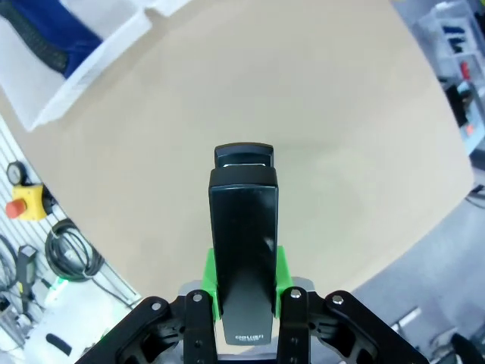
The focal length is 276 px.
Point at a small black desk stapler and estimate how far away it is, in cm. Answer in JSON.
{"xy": [242, 228], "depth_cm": 10.5}
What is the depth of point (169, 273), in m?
0.406
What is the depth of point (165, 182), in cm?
36.8
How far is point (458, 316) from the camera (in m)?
1.657
